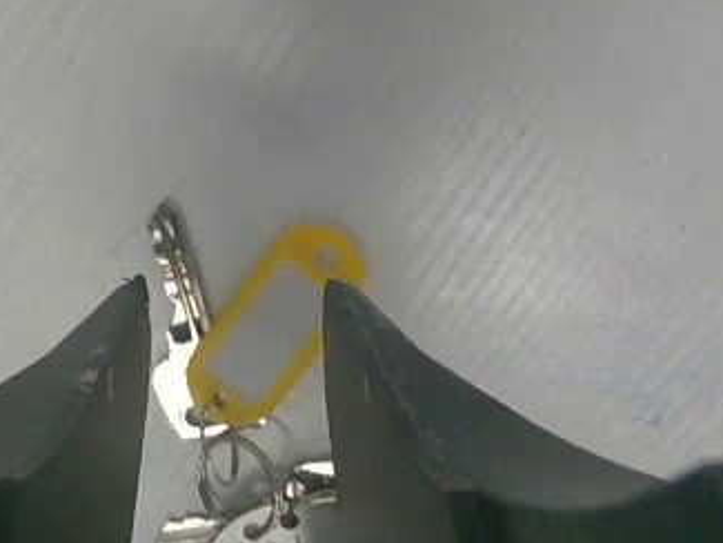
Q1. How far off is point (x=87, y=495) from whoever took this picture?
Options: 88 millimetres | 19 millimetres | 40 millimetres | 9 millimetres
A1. 88 millimetres

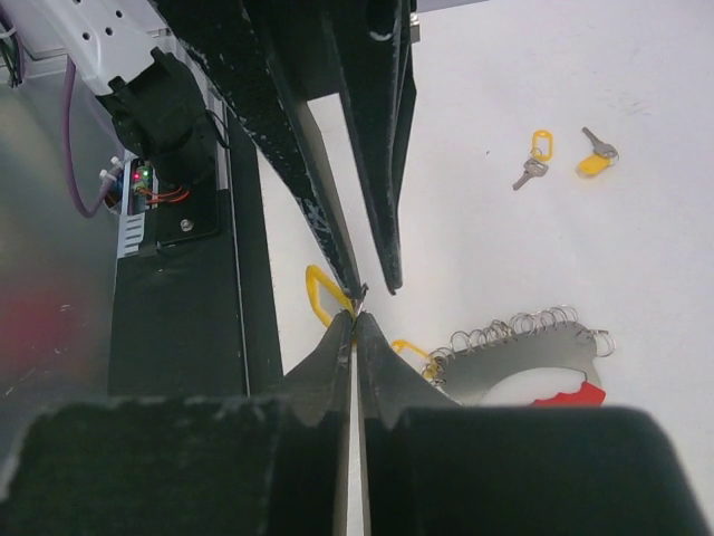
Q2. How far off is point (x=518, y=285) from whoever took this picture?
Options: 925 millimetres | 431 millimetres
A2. 431 millimetres

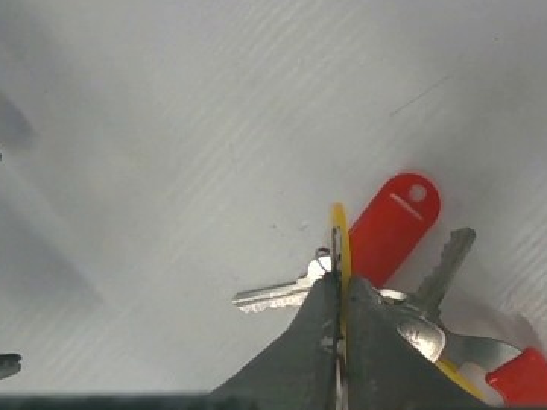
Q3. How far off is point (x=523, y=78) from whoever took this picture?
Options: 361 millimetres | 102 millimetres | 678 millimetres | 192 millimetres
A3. 192 millimetres

